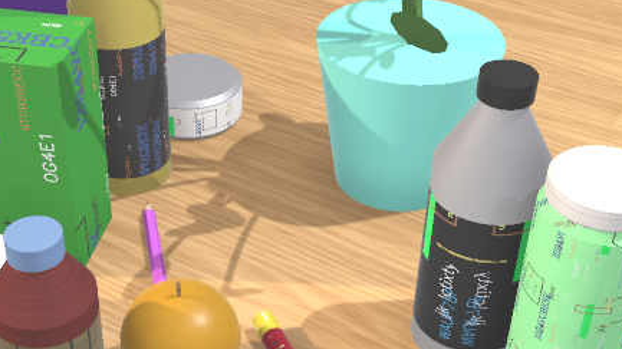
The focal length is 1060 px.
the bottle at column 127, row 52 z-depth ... 27.7 in
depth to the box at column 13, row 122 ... 24.9 in
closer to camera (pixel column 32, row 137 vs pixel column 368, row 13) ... pixel column 32, row 137
